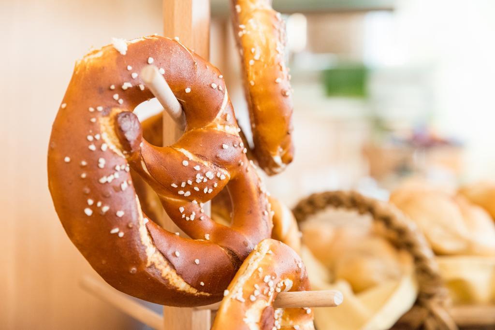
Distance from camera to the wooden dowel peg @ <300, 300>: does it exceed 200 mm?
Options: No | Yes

Yes

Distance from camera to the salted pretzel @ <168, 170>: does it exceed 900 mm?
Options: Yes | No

No

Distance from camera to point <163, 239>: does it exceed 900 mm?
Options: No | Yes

No

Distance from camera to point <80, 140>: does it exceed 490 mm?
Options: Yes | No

No

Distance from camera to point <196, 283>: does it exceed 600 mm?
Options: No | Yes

No

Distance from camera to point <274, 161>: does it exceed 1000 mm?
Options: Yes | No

No

